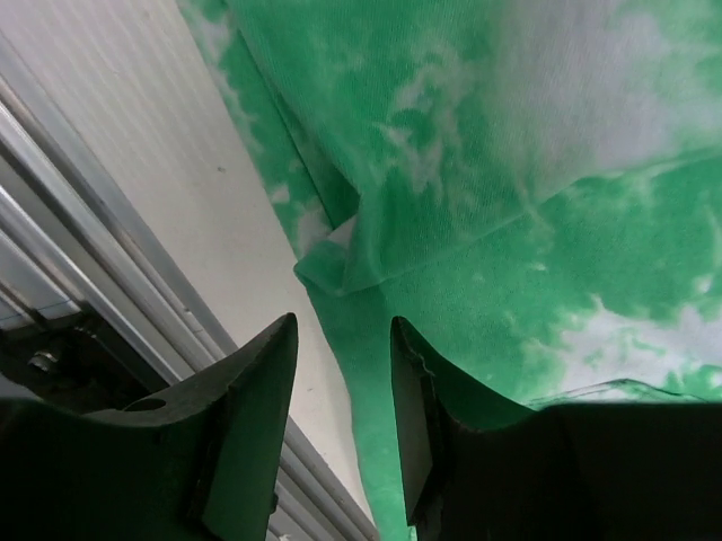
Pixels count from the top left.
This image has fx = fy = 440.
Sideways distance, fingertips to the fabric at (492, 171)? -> For the fabric at (492, 171): 0.043 m right.
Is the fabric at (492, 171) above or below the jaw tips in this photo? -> The fabric at (492, 171) appears above the jaw tips in the photo.
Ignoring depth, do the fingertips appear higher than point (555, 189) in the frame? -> No.
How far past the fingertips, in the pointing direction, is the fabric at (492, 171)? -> 0.021 m or so.
